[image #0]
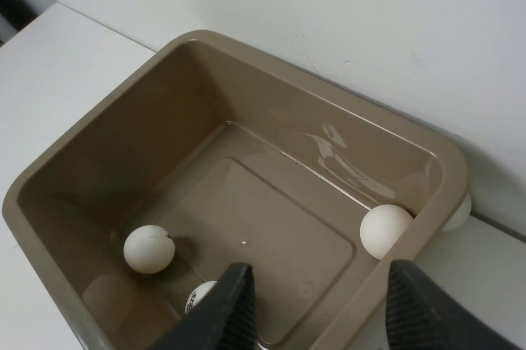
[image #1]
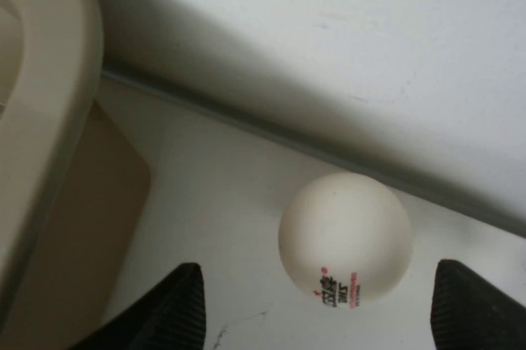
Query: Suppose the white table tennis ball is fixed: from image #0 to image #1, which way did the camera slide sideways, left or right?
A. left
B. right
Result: A
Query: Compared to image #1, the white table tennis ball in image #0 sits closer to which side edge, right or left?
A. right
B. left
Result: B
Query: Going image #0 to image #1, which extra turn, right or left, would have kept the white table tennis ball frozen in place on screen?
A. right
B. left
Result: A
